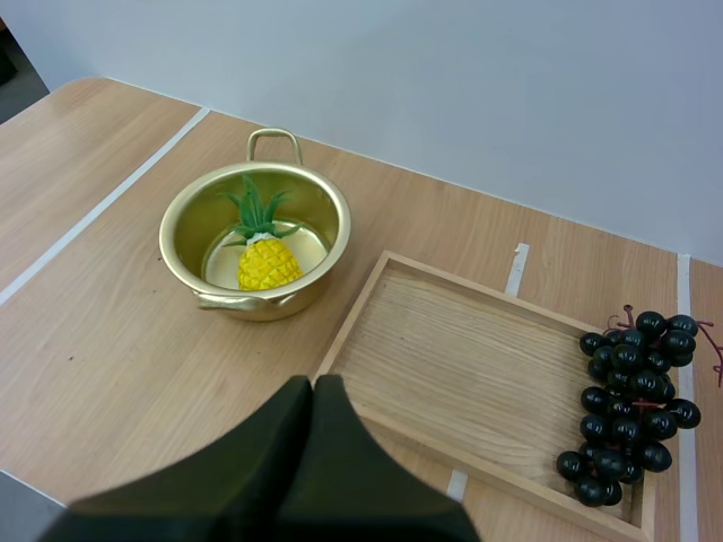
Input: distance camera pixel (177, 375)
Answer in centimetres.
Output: 37.6
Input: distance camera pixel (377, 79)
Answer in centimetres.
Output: 46.2
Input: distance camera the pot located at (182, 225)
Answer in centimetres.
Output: 39.8
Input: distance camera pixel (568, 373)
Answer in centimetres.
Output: 38.0
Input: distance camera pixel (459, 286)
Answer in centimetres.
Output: 41.5
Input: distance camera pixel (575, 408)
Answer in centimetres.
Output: 36.2
